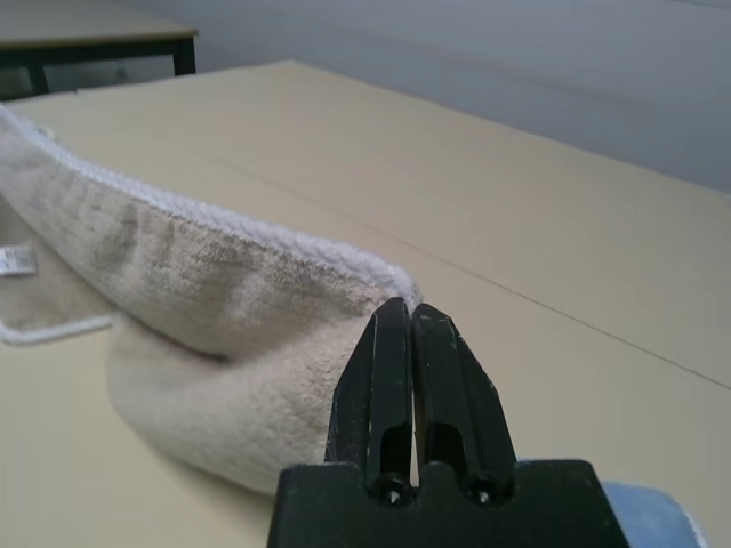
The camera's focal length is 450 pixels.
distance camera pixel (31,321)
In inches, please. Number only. 13.5
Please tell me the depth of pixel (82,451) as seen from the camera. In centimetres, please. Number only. 27.0
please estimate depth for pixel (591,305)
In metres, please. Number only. 0.483
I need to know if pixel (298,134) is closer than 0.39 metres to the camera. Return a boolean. False
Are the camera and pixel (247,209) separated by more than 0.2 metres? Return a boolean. True
